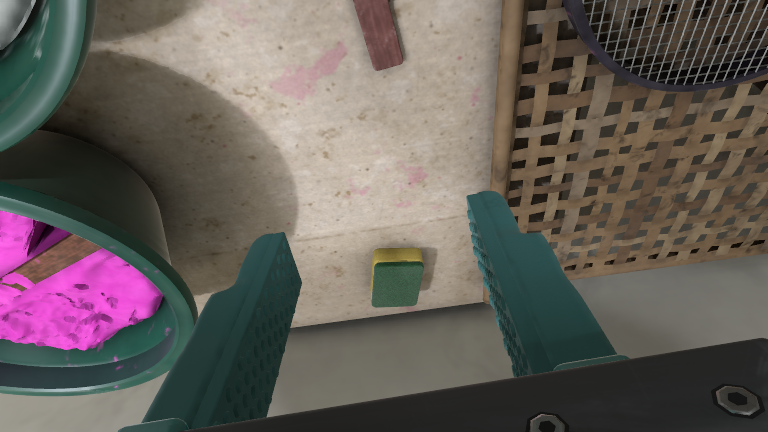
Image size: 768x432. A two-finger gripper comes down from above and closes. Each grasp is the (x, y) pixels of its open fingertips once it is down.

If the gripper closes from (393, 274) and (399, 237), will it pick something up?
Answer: No

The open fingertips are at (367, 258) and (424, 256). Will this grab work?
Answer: Yes

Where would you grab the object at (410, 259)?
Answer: [[364, 273], [425, 271]]

